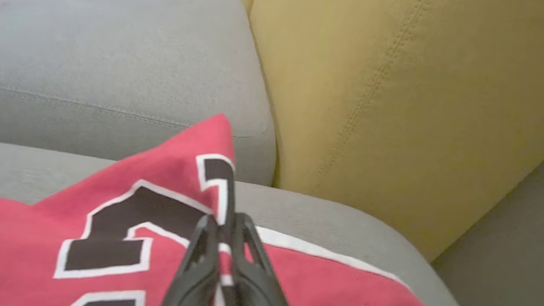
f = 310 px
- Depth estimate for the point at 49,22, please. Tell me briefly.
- 19.6 in, roughly.
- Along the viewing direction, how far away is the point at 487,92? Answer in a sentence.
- I'd say 14.9 in.
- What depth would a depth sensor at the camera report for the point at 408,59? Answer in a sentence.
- I'd estimate 14.2 in.
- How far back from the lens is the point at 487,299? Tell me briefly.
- Roughly 18.7 in.
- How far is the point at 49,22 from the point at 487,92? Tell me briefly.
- Estimated: 24.7 in.
